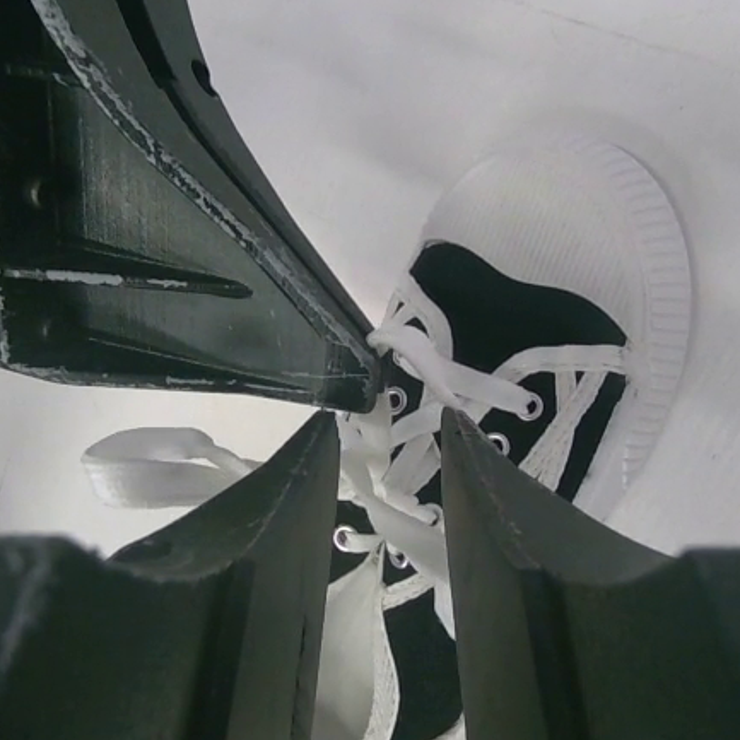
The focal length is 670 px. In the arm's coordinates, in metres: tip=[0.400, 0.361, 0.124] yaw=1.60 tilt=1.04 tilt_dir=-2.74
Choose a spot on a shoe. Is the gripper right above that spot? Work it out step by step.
Shoe: pixel (539, 313)
Where the gripper would land: (495, 414)
Error right in the image: about 0.011 m
Error up in the image: about 0.031 m
Image right, in the arm's axes = (cos(yaw), sin(yaw)) = (cos(1.60), sin(1.60)) = (-0.029, 1.000)
Image up, in the arm's axes = (-sin(yaw), cos(yaw)) = (-1.000, -0.029)
Move = error right * image right + error up * image up = 0.011 * (-0.029, 1.000) + 0.031 * (-1.000, -0.029) = (-0.031, 0.010) m
Goal = tip + move = (0.400, 0.361) + (-0.031, 0.010) = (0.369, 0.371) m
Length of the move = sqrt((-0.031)^2 + 0.010^2) = 0.033 m
Lined up (within 0.02 m)? 0.033 >= 0.02, so no
